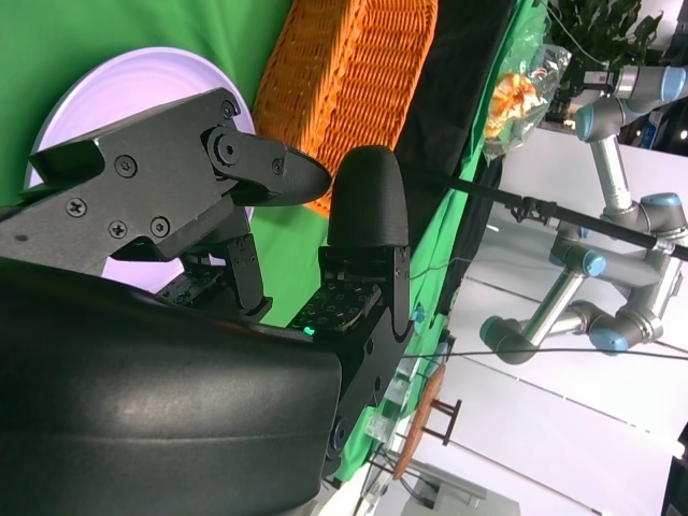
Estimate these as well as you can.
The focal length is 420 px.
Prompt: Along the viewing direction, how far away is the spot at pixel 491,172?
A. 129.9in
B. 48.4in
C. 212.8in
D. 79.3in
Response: B

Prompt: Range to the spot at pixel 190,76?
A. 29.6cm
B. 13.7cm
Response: A

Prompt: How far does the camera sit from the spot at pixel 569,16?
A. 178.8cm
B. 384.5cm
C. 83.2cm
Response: B

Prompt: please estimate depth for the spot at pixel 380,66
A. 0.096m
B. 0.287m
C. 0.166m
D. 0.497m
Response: D

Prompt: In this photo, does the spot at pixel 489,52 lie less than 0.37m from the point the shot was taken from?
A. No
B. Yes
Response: A

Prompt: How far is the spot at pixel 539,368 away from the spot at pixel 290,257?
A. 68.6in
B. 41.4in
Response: A

